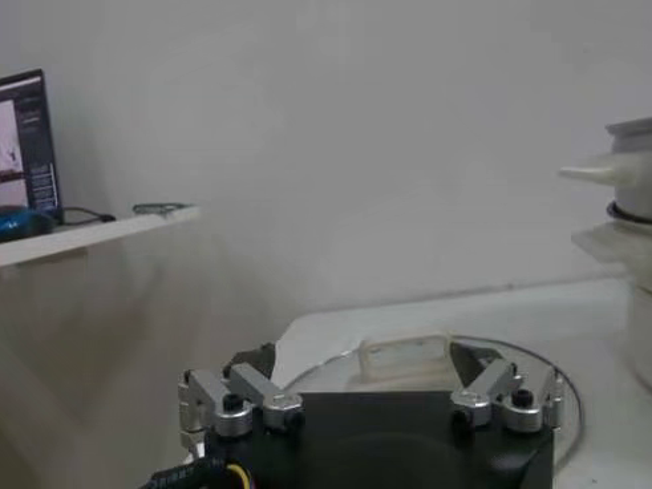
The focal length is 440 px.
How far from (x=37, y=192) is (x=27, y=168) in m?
0.044

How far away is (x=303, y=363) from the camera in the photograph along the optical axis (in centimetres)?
53.7

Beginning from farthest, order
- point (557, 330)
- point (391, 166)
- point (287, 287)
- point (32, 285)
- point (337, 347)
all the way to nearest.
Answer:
point (32, 285), point (287, 287), point (391, 166), point (337, 347), point (557, 330)

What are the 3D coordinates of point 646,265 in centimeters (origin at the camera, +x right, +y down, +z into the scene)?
(22.9, 1.5, 30.1)

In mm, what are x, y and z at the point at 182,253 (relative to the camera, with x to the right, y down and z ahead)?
(-255, 15, 786)

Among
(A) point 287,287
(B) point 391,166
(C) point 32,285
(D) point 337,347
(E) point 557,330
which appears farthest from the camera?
(C) point 32,285

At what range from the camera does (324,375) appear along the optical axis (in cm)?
49.5

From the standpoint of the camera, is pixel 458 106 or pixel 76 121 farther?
pixel 76 121

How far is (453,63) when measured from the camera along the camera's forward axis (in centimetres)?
62.8

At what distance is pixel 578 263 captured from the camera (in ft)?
2.100

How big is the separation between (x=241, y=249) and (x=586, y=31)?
2.004 feet

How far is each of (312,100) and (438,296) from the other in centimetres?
37.1

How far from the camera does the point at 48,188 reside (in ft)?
2.320

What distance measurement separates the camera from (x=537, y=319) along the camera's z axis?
536mm

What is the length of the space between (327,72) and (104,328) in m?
0.634

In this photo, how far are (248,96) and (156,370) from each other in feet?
1.762

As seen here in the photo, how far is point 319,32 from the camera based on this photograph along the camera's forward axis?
0.663 m

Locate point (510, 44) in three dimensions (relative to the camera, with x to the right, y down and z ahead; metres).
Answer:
(0.261, -0.282, 0.607)

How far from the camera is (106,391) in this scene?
88.0cm

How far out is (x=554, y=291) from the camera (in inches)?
24.33

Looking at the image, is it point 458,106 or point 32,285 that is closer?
point 458,106

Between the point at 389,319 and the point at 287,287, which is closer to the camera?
the point at 389,319

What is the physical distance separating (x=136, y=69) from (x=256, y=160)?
25.8 centimetres
